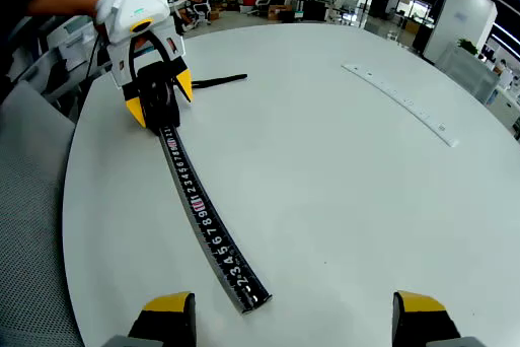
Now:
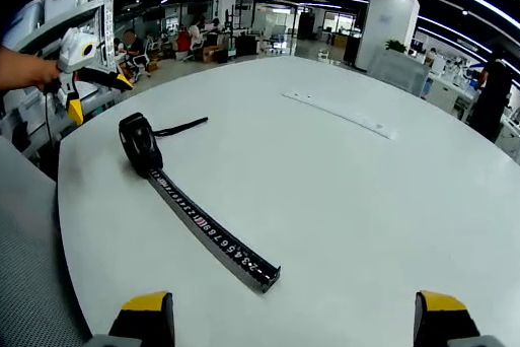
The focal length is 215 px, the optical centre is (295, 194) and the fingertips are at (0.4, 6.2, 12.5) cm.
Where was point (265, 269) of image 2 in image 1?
[254, 288]
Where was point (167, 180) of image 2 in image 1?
[178, 141]
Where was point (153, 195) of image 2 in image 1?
[161, 158]
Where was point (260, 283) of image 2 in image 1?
[243, 304]
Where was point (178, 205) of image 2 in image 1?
[179, 177]
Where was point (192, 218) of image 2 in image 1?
[189, 198]
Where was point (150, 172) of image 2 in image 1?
[162, 130]
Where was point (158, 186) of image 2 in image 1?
[166, 148]
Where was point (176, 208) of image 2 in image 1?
[177, 181]
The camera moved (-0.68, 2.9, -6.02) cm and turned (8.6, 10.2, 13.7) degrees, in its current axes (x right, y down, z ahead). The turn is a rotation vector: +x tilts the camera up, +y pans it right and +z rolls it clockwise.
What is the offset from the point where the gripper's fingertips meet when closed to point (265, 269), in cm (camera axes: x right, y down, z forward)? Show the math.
In image 1: (254, 288)
Lens distortion: small
Without the rotation = (254, 288) rotated by (-8.6, -10.2, -13.7) degrees = (239, 348)
Parallax in y = 348 − 269 = 79 px
Pixels from centre = 348 − 194 = 154 px
Depth = (focal length × move down − pixels from centre × move ahead) / parallax = (215 × 2.9 − 154 × (-6.02)) / 79 = (623.5 − (-927.08)) / 79 = 1550.58 / 79 = 19.6 cm
Right of the camera ≈ -2.9 cm
Down from the camera ≈ 7.1 cm
From the fingertips = (right, down, depth) − fingertips = (-2.9, 7.1, 19.6) − (0.4, 6.2, 12.5) = (-3.3, 0.9, 7.1) cm
Between the fingers? no
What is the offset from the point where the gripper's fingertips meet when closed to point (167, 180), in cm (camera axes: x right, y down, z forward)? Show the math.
In image 1: (178, 141)
Lens distortion: noticeable, but triangulation still works here
Without the rotation = (178, 141) rotated by (-8.6, -10.2, -13.7) degrees = (119, 206)
Parallax in x = 119 − 167 = -48 px
Pixels from centre = 119 − 295 = -176 px
Depth = (focal length × move right − pixels from centre × move ahead) / parallax = (215 × (-0.68) − (-176) × (-6.02)) / (-48) = (-146.2 − 1059.52) / (-48) = -1205.72 / (-48) = 25.1 cm
Right of the camera ≈ -17.0 cm
Down from the camera ≈ -2.0 cm
From the fingertips = (right, down, depth) − fingertips = (-17.0, -2.0, 25.1) − (0.4, 6.2, 12.5) = (-17.4, -8.2, 12.6) cm
Between the fingers? no
